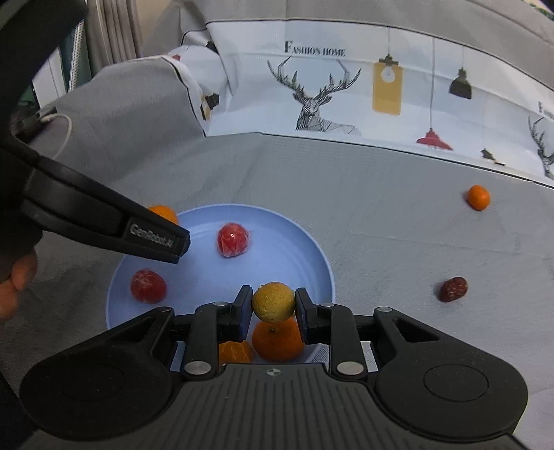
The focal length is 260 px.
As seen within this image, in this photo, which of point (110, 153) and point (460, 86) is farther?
point (460, 86)

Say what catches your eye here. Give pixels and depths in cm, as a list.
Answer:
- dark red date [453,289]: 19.9 cm
- small yellow round fruit [274,302]: 12.8 cm

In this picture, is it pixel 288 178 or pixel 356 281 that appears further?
pixel 288 178

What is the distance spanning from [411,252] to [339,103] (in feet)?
1.168

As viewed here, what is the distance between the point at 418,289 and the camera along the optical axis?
218 millimetres

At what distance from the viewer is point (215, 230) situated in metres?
0.267

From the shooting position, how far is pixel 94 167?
25.5 cm

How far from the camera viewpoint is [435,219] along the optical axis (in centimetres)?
28.1

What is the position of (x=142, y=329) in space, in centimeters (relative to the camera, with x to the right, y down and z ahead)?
(-4.6, 3.4, 7.7)

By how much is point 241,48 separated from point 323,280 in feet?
1.634

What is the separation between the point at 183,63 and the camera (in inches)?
14.50

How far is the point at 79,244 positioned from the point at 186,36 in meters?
0.554

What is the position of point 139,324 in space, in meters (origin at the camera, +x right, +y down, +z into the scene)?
(-0.047, 0.032, 0.077)

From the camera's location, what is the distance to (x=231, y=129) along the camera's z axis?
18.35 inches

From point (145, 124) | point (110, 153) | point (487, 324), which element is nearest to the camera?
point (487, 324)

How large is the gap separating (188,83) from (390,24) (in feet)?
1.376

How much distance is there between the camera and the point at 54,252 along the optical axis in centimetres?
19.5

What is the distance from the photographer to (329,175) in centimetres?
35.1
